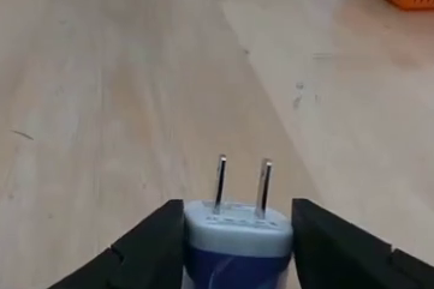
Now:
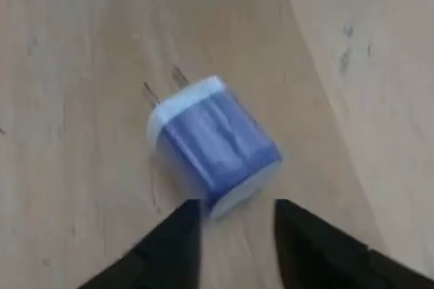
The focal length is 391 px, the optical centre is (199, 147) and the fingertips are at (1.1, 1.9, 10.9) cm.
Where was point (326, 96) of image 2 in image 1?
[282, 123]
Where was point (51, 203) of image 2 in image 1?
[60, 179]
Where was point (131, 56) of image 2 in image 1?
[132, 97]
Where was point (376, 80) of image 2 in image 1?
[323, 115]
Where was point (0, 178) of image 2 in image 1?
[24, 164]
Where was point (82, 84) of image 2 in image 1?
[93, 111]
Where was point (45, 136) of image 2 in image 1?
[61, 140]
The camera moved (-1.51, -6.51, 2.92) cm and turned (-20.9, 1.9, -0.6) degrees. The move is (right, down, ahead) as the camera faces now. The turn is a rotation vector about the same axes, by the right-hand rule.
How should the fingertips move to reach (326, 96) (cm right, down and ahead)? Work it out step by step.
In image 1: (282, 123)
Lens distortion: small
Without the rotation = (282, 123) rotated by (20.9, -1.9, 0.6) degrees = (277, -29)
Parallax in y = -29 - 96 = -125 px
Pixels from centre = -29 - 147 = -176 px
Depth = (focal length × move down - pixels from centre × move ahead) / parallax = (391 × (-6.51) - (-176) × 2.92) / (-125) = (-2545.41 - (-513.92)) / (-125) = -2031.49 / (-125) = 16.3 cm
Right of the camera = (x - centre x) × depth / focal length = (326 - 199) × 16.3 / 391 = 5.3 cm
Down from the camera = (y - centre y) × depth / focal length = (96 - 147) × 16.3 / 391 = -2.1 cm
From the fingertips = (right, down, depth) - fingertips = (5.3, -2.1, 16.3) - (1.1, 1.9, 10.9) = (4.2, -4.0, 5.4) cm
Between the fingers? no
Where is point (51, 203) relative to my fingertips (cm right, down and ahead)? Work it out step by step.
In image 1: (60, 179)
Lens distortion: small
Without the rotation = (60, 179) rotated by (20.9, -1.9, 0.6) degrees = (40, 31)
Parallax in y = 31 - 203 = -172 px
Pixels from centre = 31 - 147 = -116 px
Depth = (focal length × move down - pixels from centre × move ahead) / parallax = (391 × (-6.51) - (-116) × 2.92) / (-172) = (-2545.41 - (-338.72)) / (-172) = -2206.69 / (-172) = 12.8 cm
Right of the camera = (x - centre x) × depth / focal length = (51 - 199) × 12.8 / 391 = -4.8 cm
Down from the camera = (y - centre y) × depth / focal length = (203 - 147) × 12.8 / 391 = 1.8 cm
From the fingertips = (right, down, depth) - fingertips = (-4.8, 1.8, 12.8) - (1.1, 1.9, 10.9) = (-5.9, -0.1, 1.9) cm
Between the fingers? no
